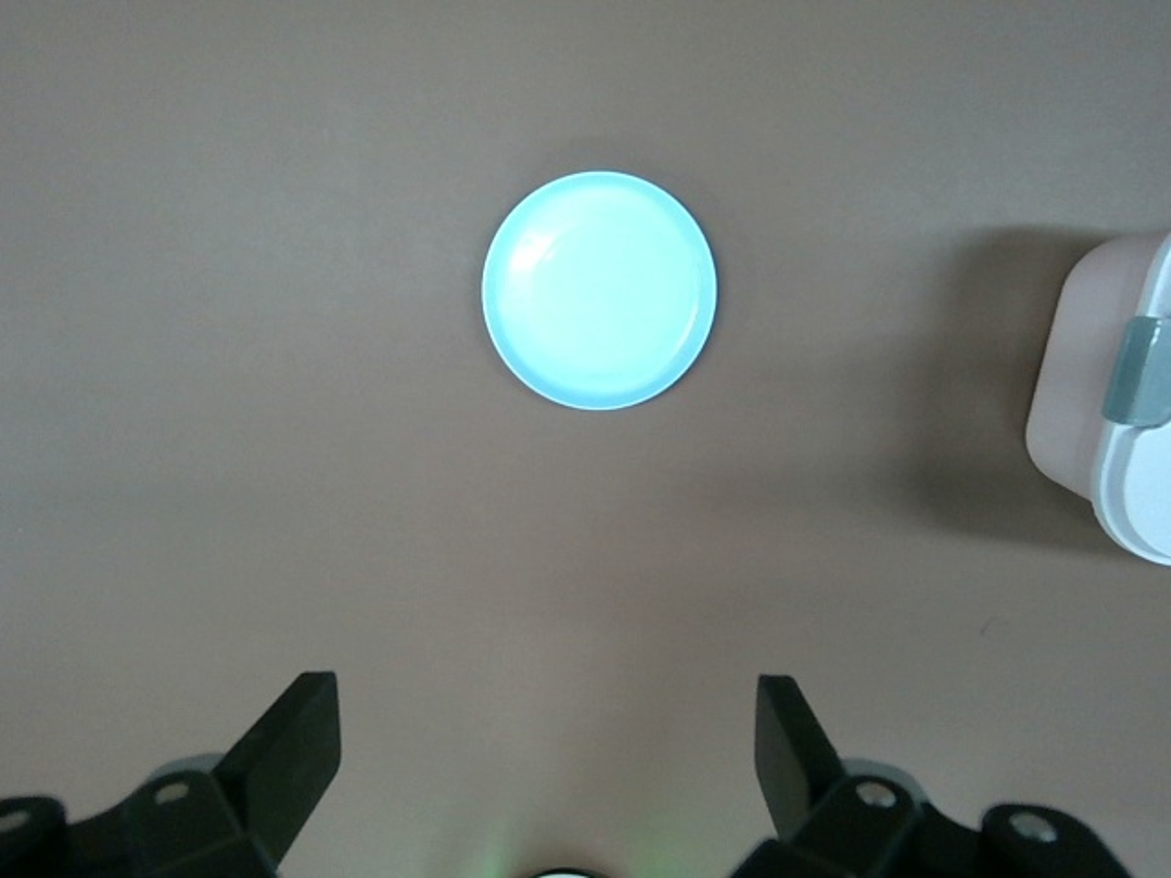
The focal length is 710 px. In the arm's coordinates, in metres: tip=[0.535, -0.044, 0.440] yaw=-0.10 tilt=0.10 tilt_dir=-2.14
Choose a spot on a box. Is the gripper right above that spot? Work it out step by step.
Box: pixel (1109, 419)
Where the gripper would land: (603, 426)
Error right in the picture ≈ 0.320 m
Error up in the picture ≈ 0.021 m
Picture right, in the arm's axes = (cos(yaw), sin(yaw)) = (cos(-0.10), sin(-0.10)) = (0.995, -0.100)
Picture up, in the arm's axes = (-sin(yaw), cos(yaw)) = (0.100, 0.995)
Move = error right · picture right + error up · picture up = 0.320 · (0.995, -0.100) + 0.021 · (0.100, 0.995) = (0.321, -0.011) m
Goal = tip + move = (0.535, -0.044) + (0.321, -0.011) = (0.856, -0.055) m
Length of the move = √(0.321² + (-0.011)²) = 0.321 m
Lined up (within 0.02 m)? 0.321 ≥ 0.02, so no
